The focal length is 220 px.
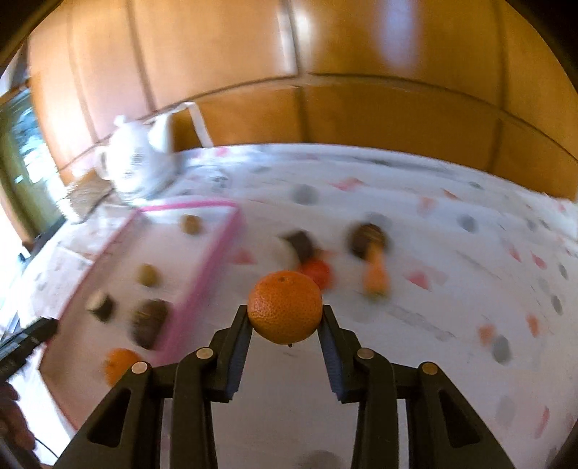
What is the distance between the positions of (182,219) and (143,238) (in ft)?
0.288

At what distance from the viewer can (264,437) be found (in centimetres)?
11.2

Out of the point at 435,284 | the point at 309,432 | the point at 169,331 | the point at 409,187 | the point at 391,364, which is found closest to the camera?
the point at 391,364

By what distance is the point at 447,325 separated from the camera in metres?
0.151

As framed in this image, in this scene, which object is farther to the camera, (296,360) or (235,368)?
(296,360)

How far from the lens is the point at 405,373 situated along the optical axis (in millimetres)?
67

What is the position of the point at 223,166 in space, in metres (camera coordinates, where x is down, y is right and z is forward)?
(-0.175, -0.125, 0.421)

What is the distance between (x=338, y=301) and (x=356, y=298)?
17 mm

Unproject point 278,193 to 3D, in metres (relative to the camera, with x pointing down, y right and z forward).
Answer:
(-0.079, -0.008, 0.299)

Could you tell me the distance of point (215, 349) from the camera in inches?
3.23

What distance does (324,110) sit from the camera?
34.0cm

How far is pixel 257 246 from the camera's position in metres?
0.246

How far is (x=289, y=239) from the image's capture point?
0.664 feet

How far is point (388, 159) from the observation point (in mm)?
344

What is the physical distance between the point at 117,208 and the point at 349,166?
49.9 cm

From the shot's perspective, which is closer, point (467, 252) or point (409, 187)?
point (467, 252)

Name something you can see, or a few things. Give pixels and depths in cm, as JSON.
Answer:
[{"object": "carrot", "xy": [375, 274], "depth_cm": 18.3}, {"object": "tomato", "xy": [318, 272], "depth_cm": 18.9}, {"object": "orange tangerine", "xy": [285, 306], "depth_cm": 9.9}, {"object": "pink-rimmed tray", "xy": [213, 260], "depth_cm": 21.3}]

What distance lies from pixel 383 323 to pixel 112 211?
1.815ft
